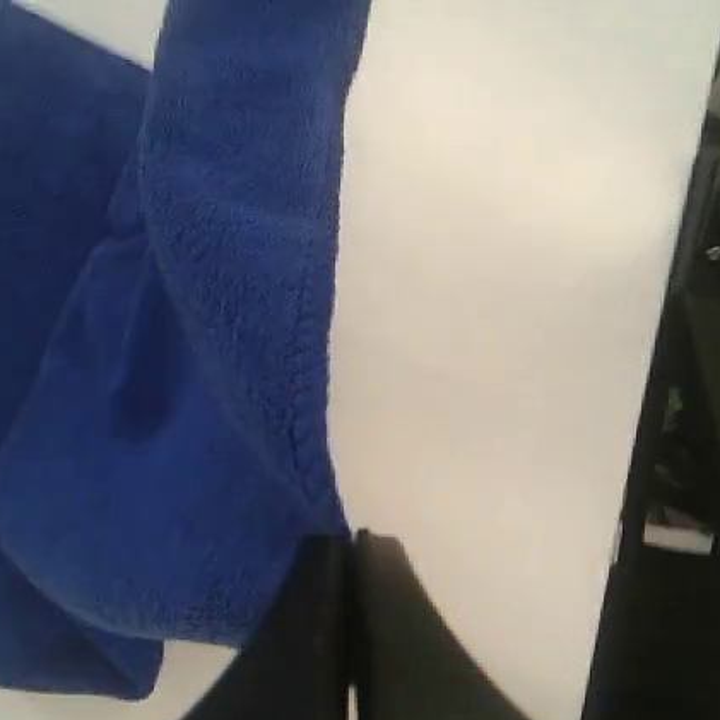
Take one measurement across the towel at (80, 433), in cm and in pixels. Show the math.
Actual size ≈ 30.2 cm
Endpoints: (80, 41), (80, 691)
Apparent size = 691 − 41 = 650 px
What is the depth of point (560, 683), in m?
0.40
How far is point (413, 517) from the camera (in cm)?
40.7
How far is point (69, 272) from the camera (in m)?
0.38
